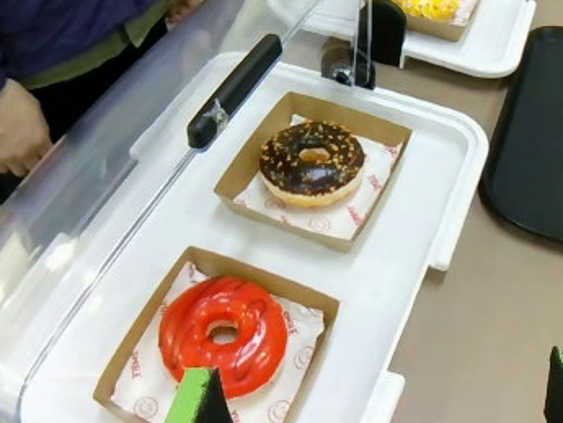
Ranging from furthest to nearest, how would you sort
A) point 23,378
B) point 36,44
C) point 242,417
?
point 36,44
point 242,417
point 23,378

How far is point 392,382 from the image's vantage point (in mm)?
392

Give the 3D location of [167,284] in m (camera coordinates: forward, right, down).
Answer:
(0.449, -0.088, 0.056)

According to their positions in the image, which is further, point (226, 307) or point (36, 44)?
point (36, 44)

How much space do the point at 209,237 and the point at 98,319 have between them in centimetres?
11.7

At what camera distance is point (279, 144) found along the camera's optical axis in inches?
20.66

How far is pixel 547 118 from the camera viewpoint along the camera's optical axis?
0.581 m

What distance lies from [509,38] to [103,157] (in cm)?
52.3

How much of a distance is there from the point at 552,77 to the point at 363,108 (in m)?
0.242

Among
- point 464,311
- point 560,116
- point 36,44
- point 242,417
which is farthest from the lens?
point 36,44

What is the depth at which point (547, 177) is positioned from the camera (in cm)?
53.3

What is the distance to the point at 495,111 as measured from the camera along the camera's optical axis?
0.588 metres

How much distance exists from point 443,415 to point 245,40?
296 mm

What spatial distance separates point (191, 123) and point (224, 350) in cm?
16.8

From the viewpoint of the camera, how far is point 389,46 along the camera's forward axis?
61.9cm

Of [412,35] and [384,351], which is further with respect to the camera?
[412,35]

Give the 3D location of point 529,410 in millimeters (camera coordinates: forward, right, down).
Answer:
(396, 181, 150)

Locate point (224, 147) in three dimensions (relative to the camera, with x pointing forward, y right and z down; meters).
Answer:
(0.567, -0.056, -0.061)

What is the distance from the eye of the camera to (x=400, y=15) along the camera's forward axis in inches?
23.44

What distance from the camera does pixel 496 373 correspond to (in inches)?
16.39

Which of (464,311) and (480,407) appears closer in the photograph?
(480,407)

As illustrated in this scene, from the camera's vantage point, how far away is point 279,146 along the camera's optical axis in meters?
0.523

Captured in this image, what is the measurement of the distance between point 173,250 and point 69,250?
21.3cm
